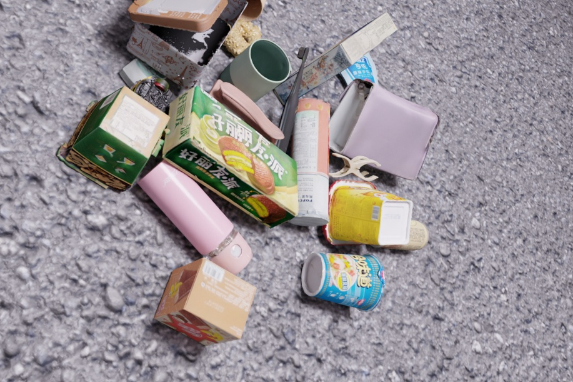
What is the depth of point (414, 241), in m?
1.049
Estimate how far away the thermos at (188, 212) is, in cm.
84.5
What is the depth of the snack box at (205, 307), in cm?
79.0
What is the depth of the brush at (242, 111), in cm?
96.2
